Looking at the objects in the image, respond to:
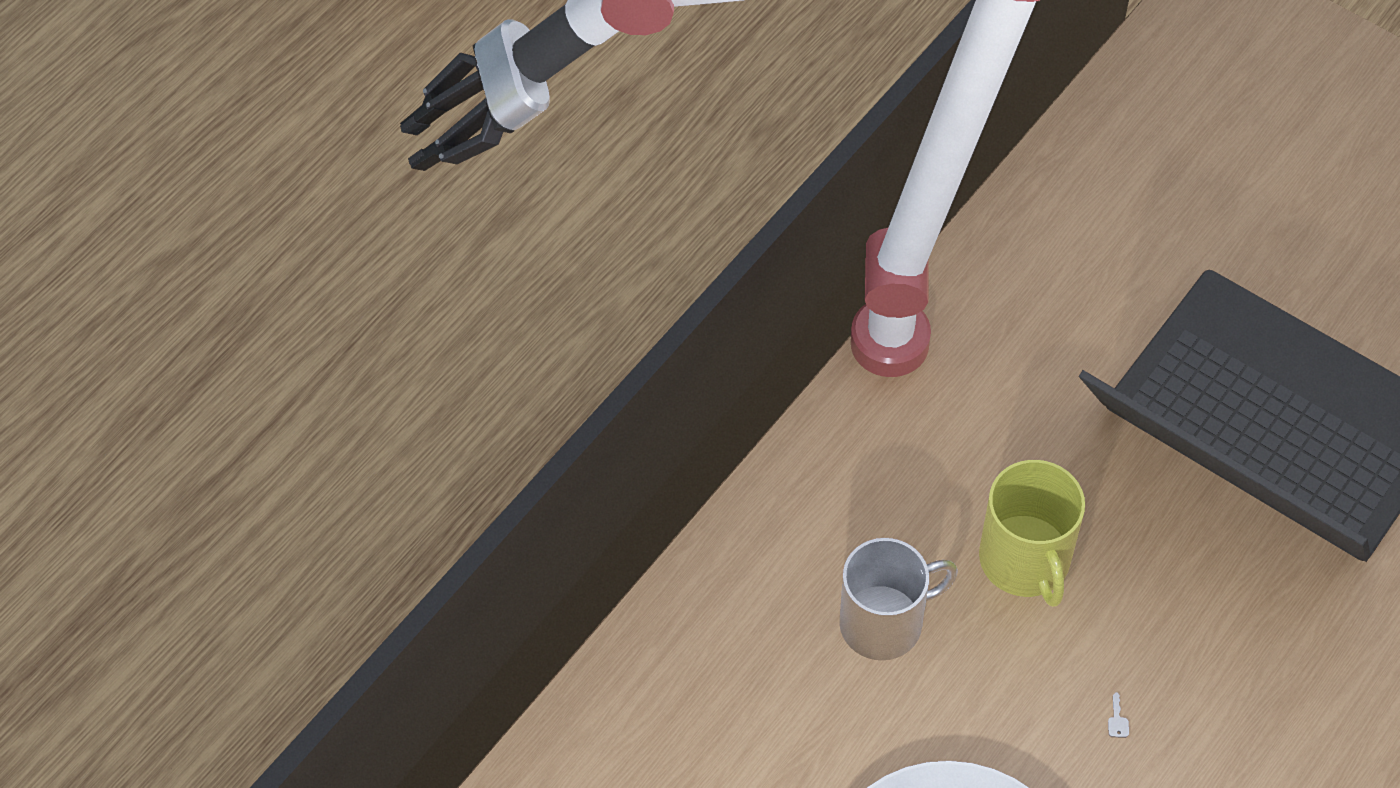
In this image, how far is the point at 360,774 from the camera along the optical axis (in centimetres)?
224.3

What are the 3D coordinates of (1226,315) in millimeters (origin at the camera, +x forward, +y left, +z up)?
(2498, -556, 83)

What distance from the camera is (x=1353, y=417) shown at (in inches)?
95.73

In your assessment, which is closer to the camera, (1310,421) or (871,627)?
(871,627)

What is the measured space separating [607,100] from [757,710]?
1.695 m

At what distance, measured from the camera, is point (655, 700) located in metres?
2.296

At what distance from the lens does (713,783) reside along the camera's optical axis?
225.1 cm

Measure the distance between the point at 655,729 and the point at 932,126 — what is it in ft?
2.082

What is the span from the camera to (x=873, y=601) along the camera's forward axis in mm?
2342

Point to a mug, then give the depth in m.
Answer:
[1033, 515], 2.384 m

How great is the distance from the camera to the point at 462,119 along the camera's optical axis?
85.91 inches

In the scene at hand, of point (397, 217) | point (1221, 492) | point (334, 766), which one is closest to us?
point (334, 766)

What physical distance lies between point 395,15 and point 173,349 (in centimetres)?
70.6

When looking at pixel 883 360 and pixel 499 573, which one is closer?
pixel 499 573

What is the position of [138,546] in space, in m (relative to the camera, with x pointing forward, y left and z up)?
(3.384, 0.804, -0.218)

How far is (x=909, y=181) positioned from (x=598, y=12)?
36.1 cm

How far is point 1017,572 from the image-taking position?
230.6cm

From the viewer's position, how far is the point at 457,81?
7.281ft
